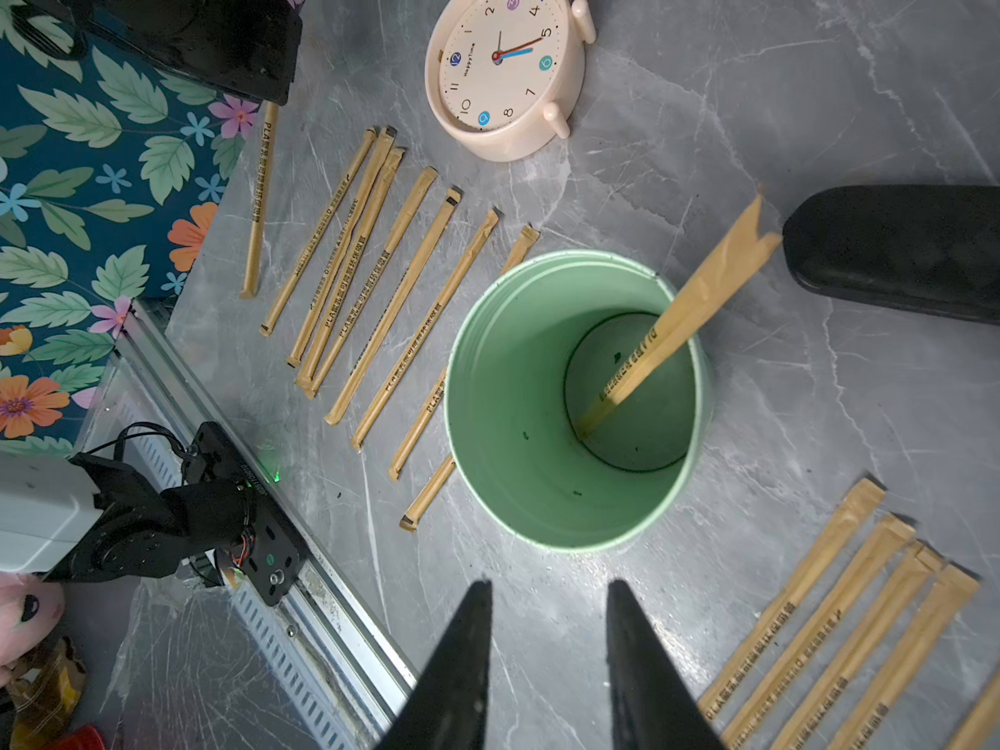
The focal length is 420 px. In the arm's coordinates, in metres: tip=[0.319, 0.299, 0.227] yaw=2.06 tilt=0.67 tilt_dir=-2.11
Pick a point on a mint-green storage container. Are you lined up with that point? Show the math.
Mint-green storage container: pixel (502, 423)
Where the gripper would land if lowered vertically: (601, 532)
Gap right in the picture ≈ -0.062 m
Gap up in the picture ≈ 0.035 m
Picture right, in the arm's axes = (cos(yaw), sin(yaw)) = (cos(2.06), sin(2.06)) = (-0.470, 0.883)
Picture up, in the arm's axes = (-sin(yaw), cos(yaw)) = (-0.883, -0.470)
Move = gap right * picture right + gap up * picture up = -0.062 * (-0.470, 0.883) + 0.035 * (-0.883, -0.470) = (-0.002, -0.071) m
New position = tip + move = (0.319, 0.299) + (-0.002, -0.071) = (0.317, 0.228) m
Length of the move = sqrt((-0.002)^2 + (-0.071)^2) = 0.071 m
Lined up (within 0.02 m)? 0.071 >= 0.02, so no
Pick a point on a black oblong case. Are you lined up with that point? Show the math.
Black oblong case: pixel (955, 260)
Where the gripper would land if lowered vertically: (601, 532)
Gap right in the picture ≈ 0.150 m
Gap up in the picture ≈ 0.110 m
Picture right, in the arm's axes = (cos(yaw), sin(yaw)) = (cos(2.06), sin(2.06)) = (-0.470, 0.883)
Picture up, in the arm's axes = (-sin(yaw), cos(yaw)) = (-0.883, -0.470)
Move = gap right * picture right + gap up * picture up = 0.150 * (-0.470, 0.883) + 0.110 * (-0.883, -0.470) = (-0.168, 0.081) m
New position = tip + move = (0.319, 0.299) + (-0.168, 0.081) = (0.151, 0.380) m
Length of the move = sqrt((-0.168)^2 + 0.081^2) = 0.187 m
Lined up (within 0.02 m)? 0.187 >= 0.02, so no
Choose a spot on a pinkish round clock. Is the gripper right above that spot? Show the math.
Pinkish round clock: pixel (502, 70)
Where the gripper would land if lowered vertically: (601, 532)
Gap right in the picture ≈ -0.102 m
Gap up in the picture ≈ 0.281 m
Picture right, in the arm's axes = (cos(yaw), sin(yaw)) = (cos(2.06), sin(2.06)) = (-0.470, 0.883)
Picture up, in the arm's axes = (-sin(yaw), cos(yaw)) = (-0.883, -0.470)
Move = gap right * picture right + gap up * picture up = -0.102 * (-0.470, 0.883) + 0.281 * (-0.883, -0.470) = (-0.200, -0.222) m
New position = tip + move = (0.319, 0.299) + (-0.200, -0.222) = (0.119, 0.077) m
Length of the move = sqrt((-0.200)^2 + (-0.222)^2) = 0.299 m
Lined up (within 0.02 m)? 0.299 >= 0.02, so no
